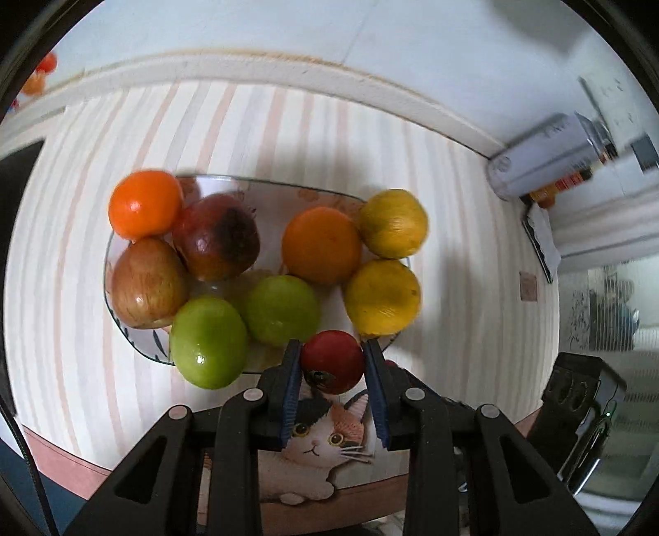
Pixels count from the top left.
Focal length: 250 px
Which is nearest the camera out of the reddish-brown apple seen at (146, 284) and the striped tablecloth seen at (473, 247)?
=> the reddish-brown apple
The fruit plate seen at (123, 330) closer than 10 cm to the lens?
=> no
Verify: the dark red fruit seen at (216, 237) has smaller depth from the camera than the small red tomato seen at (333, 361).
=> no
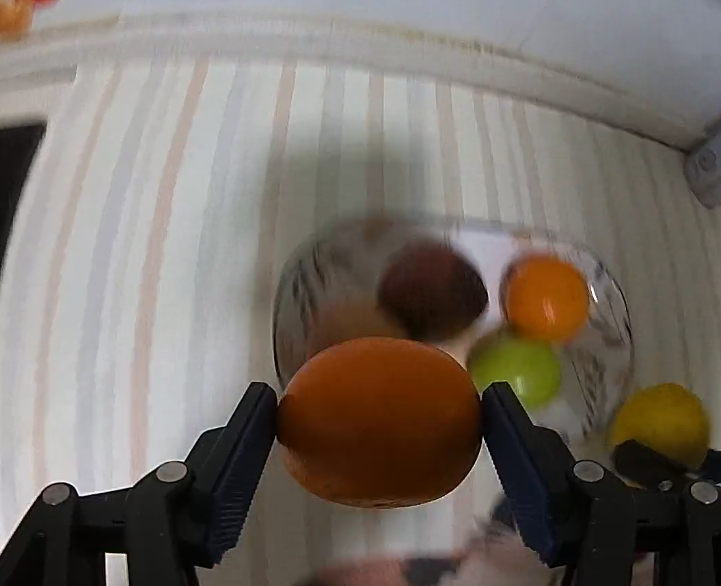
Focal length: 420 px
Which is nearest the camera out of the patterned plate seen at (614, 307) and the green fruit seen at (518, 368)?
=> the green fruit
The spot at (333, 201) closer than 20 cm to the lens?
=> no
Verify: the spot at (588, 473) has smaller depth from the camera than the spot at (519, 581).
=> yes
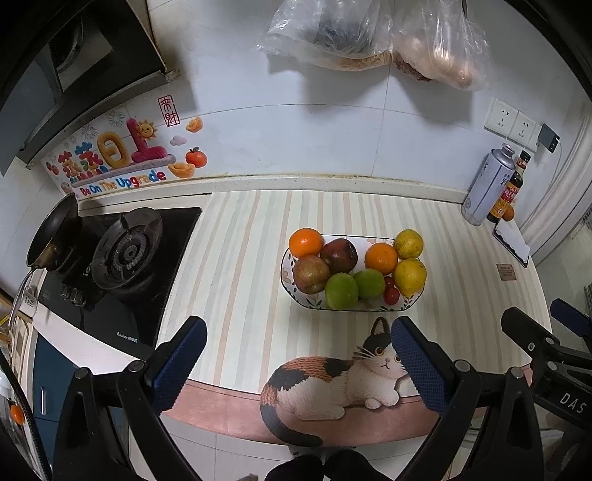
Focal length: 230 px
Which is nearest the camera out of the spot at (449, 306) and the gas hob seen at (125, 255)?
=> the spot at (449, 306)
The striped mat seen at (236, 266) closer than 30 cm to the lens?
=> no
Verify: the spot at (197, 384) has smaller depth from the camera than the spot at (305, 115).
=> yes
